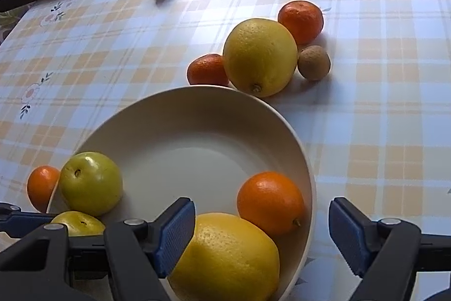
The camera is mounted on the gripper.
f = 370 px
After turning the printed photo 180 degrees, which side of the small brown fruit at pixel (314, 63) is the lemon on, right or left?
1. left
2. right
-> 2
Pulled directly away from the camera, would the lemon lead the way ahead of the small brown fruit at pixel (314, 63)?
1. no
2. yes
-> 1
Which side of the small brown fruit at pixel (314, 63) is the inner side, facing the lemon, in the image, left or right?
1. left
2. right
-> 1
